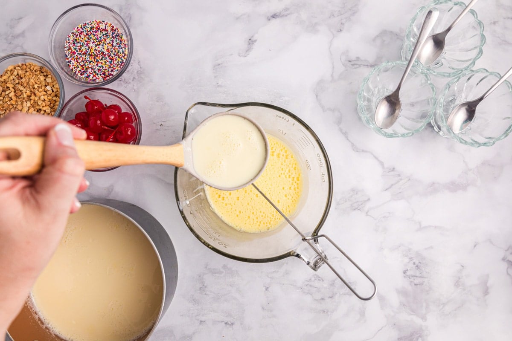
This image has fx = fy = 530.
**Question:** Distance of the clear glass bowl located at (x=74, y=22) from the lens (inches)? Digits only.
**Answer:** 23.0

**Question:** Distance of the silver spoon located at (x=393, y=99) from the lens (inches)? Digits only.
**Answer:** 22.1

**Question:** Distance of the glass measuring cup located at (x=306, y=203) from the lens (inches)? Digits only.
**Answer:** 22.0

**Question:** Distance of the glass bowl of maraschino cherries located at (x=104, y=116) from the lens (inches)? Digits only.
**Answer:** 21.3

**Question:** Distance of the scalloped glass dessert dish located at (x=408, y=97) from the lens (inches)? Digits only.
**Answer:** 23.6

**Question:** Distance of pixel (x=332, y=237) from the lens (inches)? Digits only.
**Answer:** 23.0

